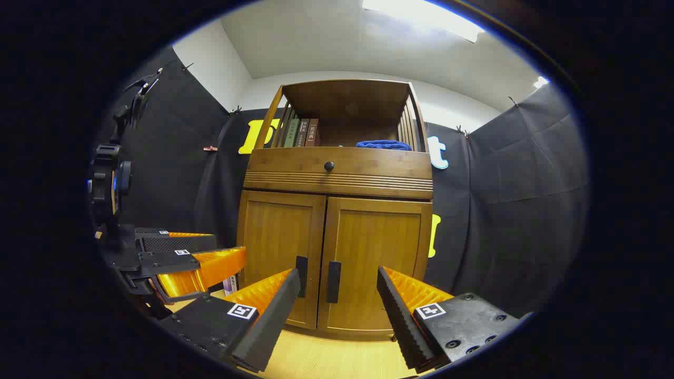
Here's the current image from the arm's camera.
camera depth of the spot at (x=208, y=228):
78.8 centimetres
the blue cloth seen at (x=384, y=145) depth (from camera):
51.5 centimetres
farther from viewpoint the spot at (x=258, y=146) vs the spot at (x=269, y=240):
the spot at (x=258, y=146)
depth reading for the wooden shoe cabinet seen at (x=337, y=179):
42.6 centimetres
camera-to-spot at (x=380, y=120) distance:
83.3 centimetres
